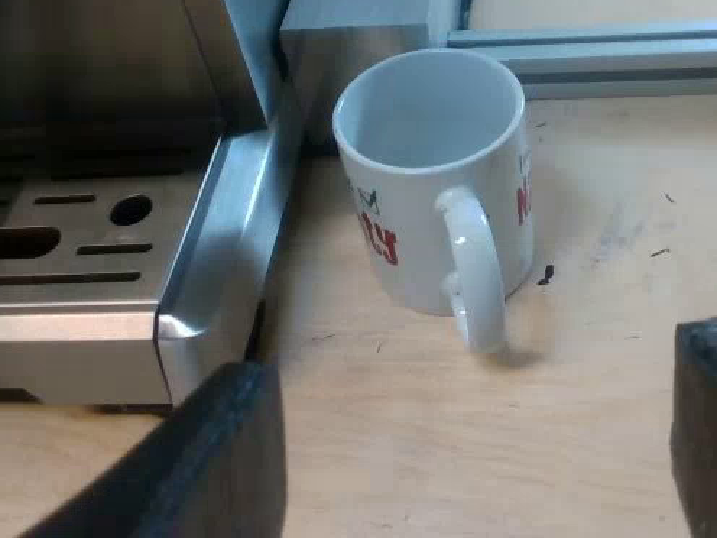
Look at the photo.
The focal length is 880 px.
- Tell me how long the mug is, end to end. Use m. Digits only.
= 0.122
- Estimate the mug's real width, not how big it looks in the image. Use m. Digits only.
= 0.077
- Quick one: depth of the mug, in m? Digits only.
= 0.362
